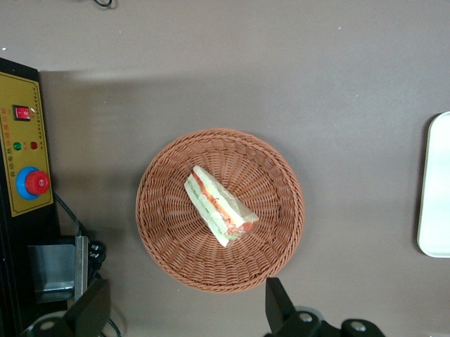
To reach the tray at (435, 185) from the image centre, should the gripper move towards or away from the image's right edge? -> towards
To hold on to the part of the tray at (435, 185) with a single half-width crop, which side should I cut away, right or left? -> left
